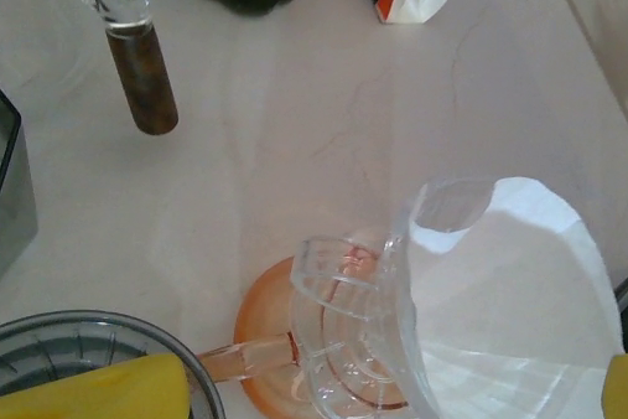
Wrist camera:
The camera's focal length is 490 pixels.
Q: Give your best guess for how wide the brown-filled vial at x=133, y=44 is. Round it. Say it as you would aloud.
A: two centimetres
